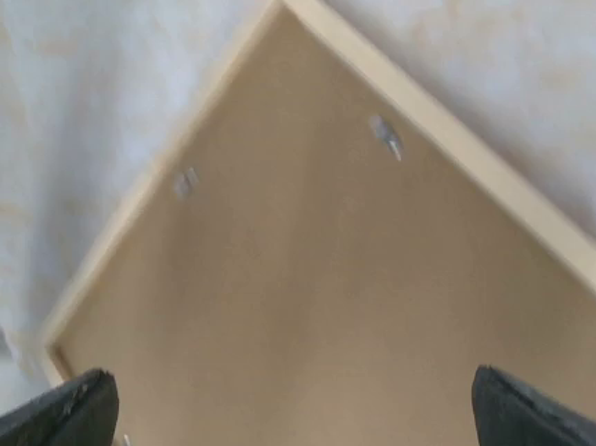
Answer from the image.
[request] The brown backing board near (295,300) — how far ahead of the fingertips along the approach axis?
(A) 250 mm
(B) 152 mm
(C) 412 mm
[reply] (B)
